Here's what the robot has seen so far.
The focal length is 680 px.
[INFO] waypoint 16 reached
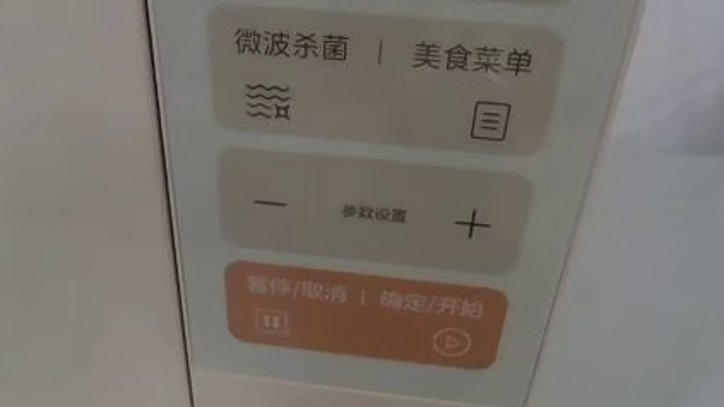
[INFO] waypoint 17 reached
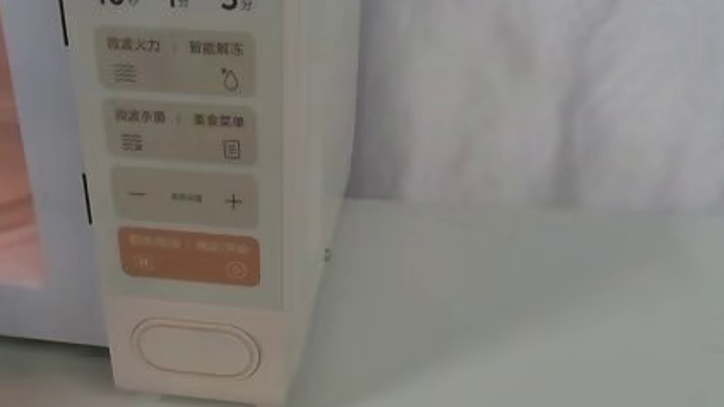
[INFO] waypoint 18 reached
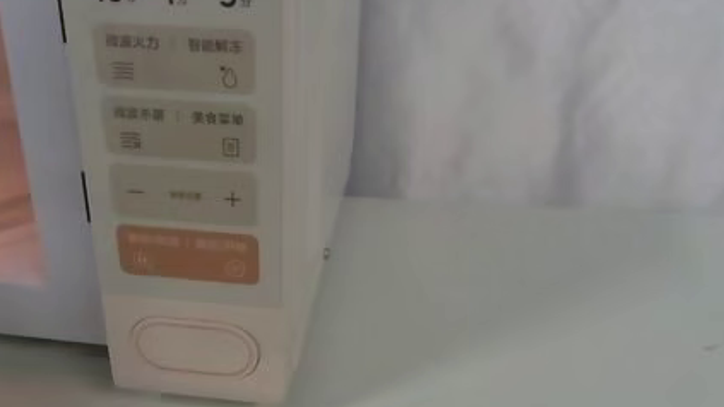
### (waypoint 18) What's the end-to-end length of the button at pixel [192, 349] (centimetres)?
approximately 5.7 cm

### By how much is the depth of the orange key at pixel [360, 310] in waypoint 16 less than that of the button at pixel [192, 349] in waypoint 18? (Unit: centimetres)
15.2 cm

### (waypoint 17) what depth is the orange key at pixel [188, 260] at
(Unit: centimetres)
approximately 27.3 cm

